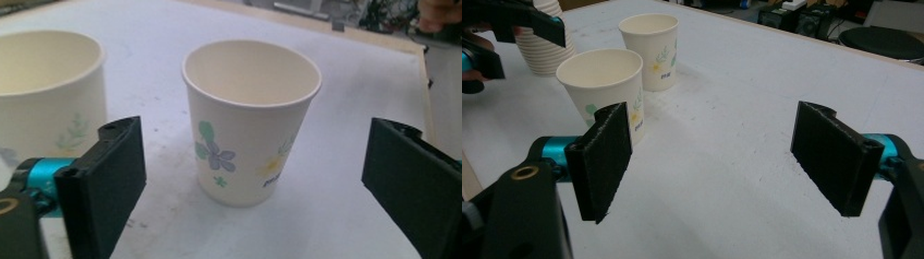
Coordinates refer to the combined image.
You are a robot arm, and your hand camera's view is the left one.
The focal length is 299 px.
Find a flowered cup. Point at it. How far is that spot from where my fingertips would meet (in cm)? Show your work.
Where the fingertips would meet: at (252, 150), depth ≈ 11.4 cm
Flowered cup: at (248, 121), depth ≈ 13.1 cm
Ahead = object depth - fingertip depth = 13.1 - 11.4 = 1.7 cm
Right of the fingertips ≈ 0.0 cm
Down from the fingertips ≈ -1.2 cm
Straight-line distance = √(ahead² + right² + down²) = √(1.7² + 0.0² + (-1.2)²) = 2.1 cm
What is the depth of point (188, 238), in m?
0.164
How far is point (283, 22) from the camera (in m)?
0.468
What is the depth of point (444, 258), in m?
0.066
